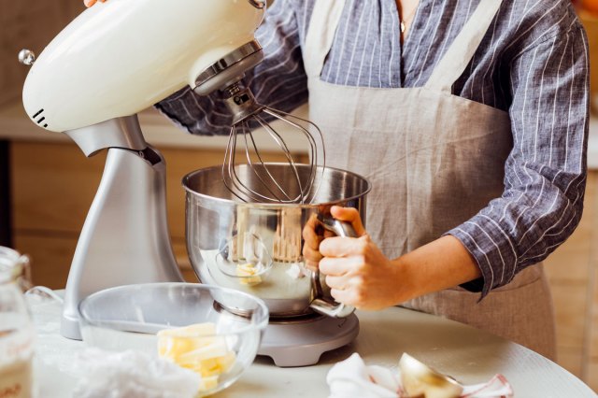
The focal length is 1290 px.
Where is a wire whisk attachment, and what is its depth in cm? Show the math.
Position in the image: (262, 170)
Edges: (225, 91), (305, 203)
Span in pixels = √((305 − 225)² + (203 − 91)²) = 138 px
Actual span ≈ 17.4 cm
Distance = focal length × actual span ÷ span in pixels = 1290 × 17.4 ÷ 138 = 162.7 cm
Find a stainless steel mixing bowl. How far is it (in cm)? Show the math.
Position in the image: (265, 236)
Edges: (187, 225), (364, 221)
Span in pixels = √((364 − 187)² + (225 − 221)²) = 177 px
Actual span ≈ 20.1 cm
Distance = focal length × actual span ÷ span in pixels = 1290 × 20.1 ÷ 177 = 146.5 cm
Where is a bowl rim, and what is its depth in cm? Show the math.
Position in the image: (271, 205)
Edges: (183, 188), (370, 190)
Span in pixels = √((370 − 183)² + (190 − 188)²) = 187 px
Actual span ≈ 21.8 cm
Distance = focal length × actual span ÷ span in pixels = 1290 × 21.8 ÷ 187 = 150.4 cm
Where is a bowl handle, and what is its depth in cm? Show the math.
Position in the image: (315, 275)
Edges: (327, 315), (334, 219)
Span in pixels = √((334 − 327)² + (315 − 219)²) = 96 px
Actual span ≈ 10.9 cm
Distance = focal length × actual span ÷ span in pixels = 1290 × 10.9 ÷ 96 = 146.5 cm
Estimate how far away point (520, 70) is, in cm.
164.0
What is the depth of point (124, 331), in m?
1.424
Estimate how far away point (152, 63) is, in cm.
145.1
